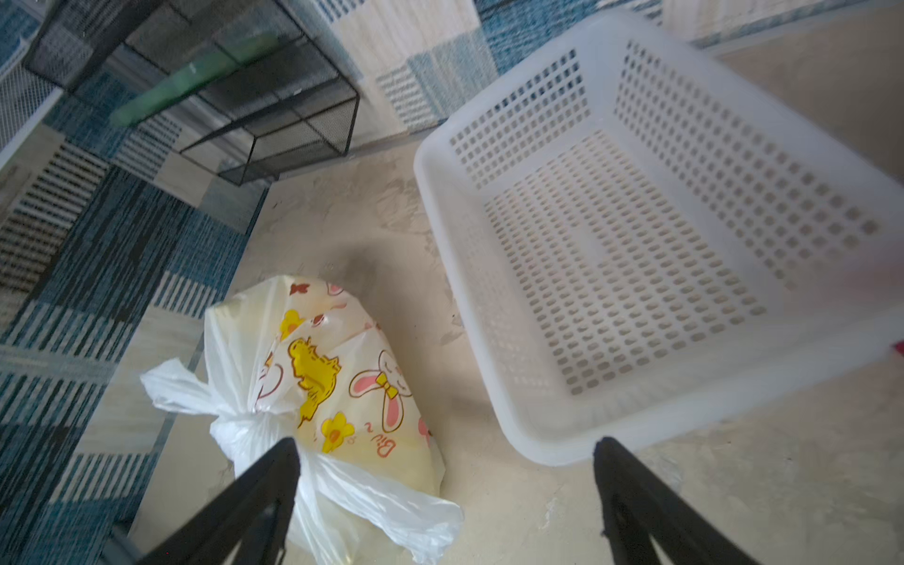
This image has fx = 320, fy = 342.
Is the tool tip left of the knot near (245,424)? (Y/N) N
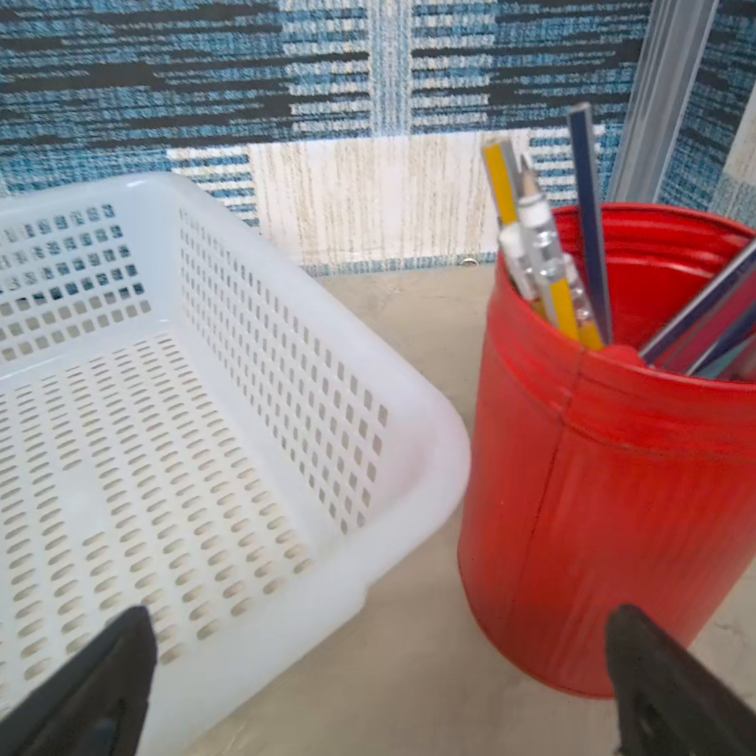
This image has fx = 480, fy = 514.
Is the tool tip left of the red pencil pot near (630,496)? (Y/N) Y
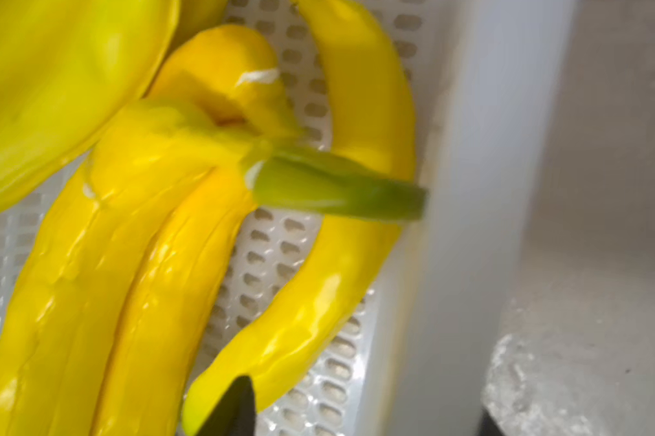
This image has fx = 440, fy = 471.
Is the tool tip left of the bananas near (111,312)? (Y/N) N
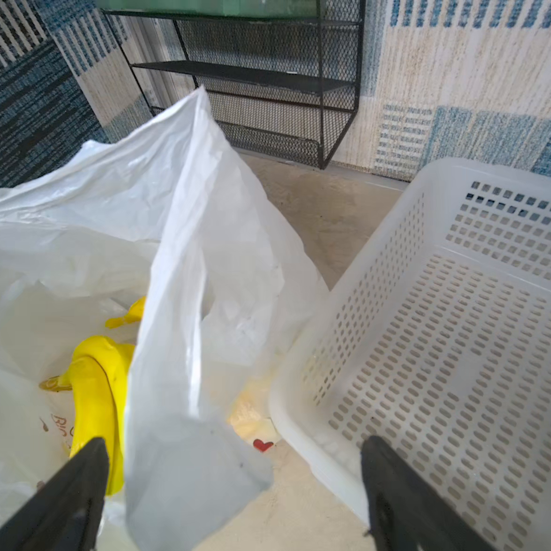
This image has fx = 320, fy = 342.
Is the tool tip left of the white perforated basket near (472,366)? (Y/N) Y
